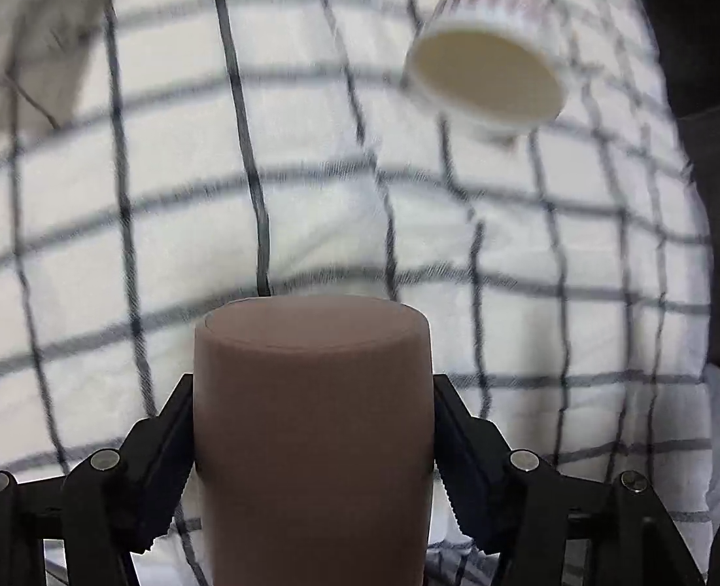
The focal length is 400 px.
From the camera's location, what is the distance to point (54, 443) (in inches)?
5.58

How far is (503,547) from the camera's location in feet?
0.21

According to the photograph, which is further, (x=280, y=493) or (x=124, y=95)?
(x=124, y=95)

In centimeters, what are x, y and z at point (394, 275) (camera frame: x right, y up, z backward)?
(1.5, 0.8, -17.4)

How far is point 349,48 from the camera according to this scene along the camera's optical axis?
16.7 centimetres

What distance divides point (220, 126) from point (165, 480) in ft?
0.47

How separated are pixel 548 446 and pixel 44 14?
358 millimetres

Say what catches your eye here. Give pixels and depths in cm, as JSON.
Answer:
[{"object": "grey tinted cup", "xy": [17, 31], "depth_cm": 10.1}, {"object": "brown cup", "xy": [311, 478], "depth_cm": 7.4}, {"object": "checked cloth", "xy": [187, 201], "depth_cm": 15.5}, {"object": "checked paper cup", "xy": [488, 57], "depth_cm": 12.9}]

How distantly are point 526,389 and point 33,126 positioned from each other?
28.2cm

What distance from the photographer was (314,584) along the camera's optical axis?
0.243 feet

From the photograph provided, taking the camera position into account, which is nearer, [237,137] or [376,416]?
[376,416]

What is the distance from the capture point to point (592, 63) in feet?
0.66

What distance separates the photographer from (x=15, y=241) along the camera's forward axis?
135mm

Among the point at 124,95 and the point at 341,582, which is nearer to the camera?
the point at 341,582

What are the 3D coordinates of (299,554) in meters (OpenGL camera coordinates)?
(-0.011, -0.058, -0.074)

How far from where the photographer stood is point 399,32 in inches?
6.77

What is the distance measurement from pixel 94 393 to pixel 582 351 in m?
0.25

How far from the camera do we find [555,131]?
19.2cm
